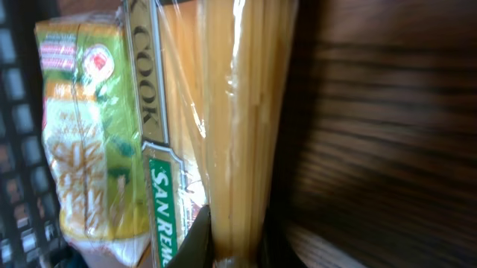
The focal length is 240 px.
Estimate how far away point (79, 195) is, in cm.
11.8
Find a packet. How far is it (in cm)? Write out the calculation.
Pixel: (92, 127)
Opposite edges: (80, 15), (102, 253)
Size in pixels = √((102 − 80)² + (253 − 15)²) = 239 px
Actual size ≈ 12.0 cm
Depth = focal length × actual size / size in pixels = 240 × 12.0 / 239 = 12.1 cm
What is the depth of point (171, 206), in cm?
10.7
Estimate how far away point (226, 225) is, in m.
0.074
